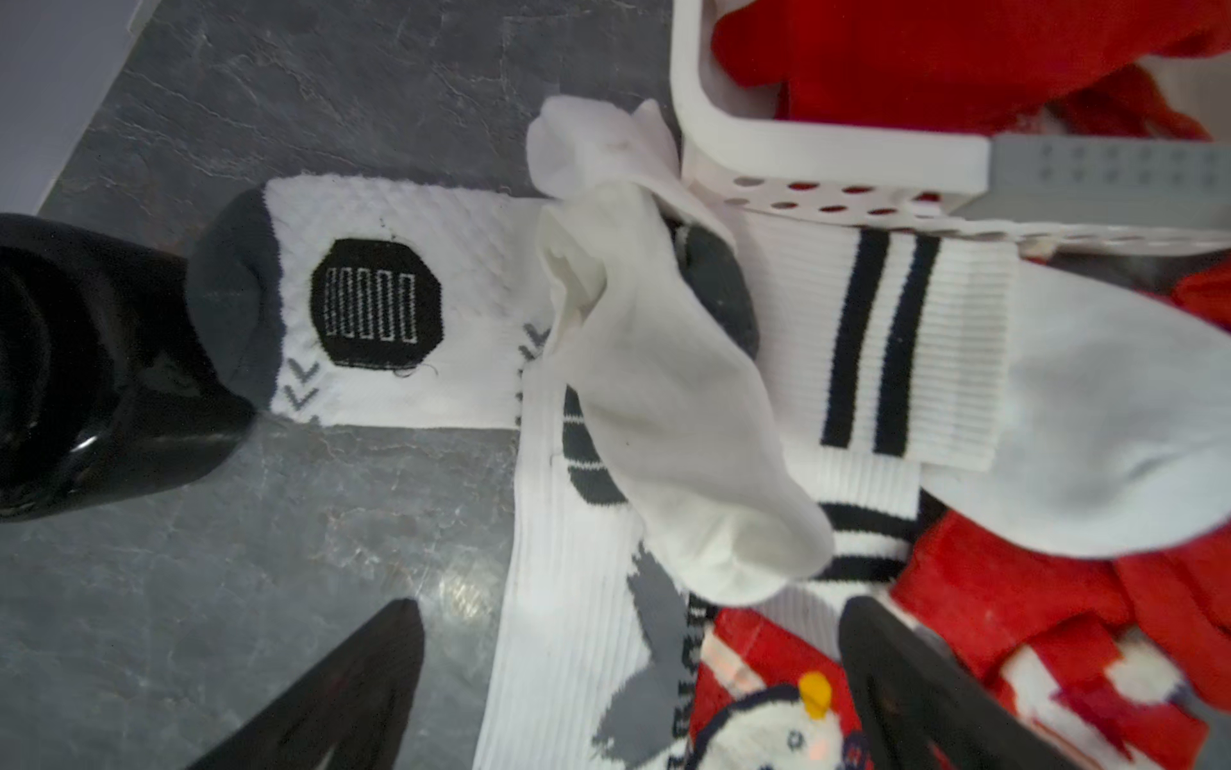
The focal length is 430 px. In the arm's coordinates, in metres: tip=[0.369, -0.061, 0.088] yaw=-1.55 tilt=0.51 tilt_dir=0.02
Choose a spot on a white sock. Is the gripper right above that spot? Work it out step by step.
White sock: pixel (1105, 482)
Where the gripper would land: (620, 531)
Offset right in the image ≈ 0.141 m
Offset up in the image ≈ 0.024 m
Image right, in the arm's axes = (cos(yaw), sin(yaw)) = (cos(-1.55), sin(-1.55)) = (0.021, -1.000)
Image up, in the arm's axes = (-sin(yaw), cos(yaw)) = (1.000, 0.021)
Move = offset right × image right + offset up × image up = 0.141 × (0.021, -1.000) + 0.024 × (1.000, 0.021) = (0.027, -0.140) m
Goal = tip + move = (0.369, -0.061) + (0.027, -0.140) = (0.396, -0.201) m
Length of the move = √(0.027² + (-0.140)²) = 0.143 m
Lined up (within 0.02 m)? 0.143 ≥ 0.02, so no
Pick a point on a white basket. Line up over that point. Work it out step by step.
White basket: pixel (818, 172)
Where the gripper would land: (620, 531)
Offset right in the image ≈ 0.041 m
Offset up in the image ≈ 0.090 m
Image right, in the arm's axes = (cos(yaw), sin(yaw)) = (cos(-1.55), sin(-1.55)) = (0.021, -1.000)
Image up, in the arm's axes = (-sin(yaw), cos(yaw)) = (1.000, 0.021)
Move = offset right × image right + offset up × image up = 0.041 × (0.021, -1.000) + 0.090 × (1.000, 0.021) = (0.091, -0.039) m
Goal = tip + move = (0.369, -0.061) + (0.091, -0.039) = (0.460, -0.100) m
Length of the move = √(0.091² + (-0.039)²) = 0.099 m
Lined up before the move (within 0.02 m)? 0.099 ≥ 0.02, so no
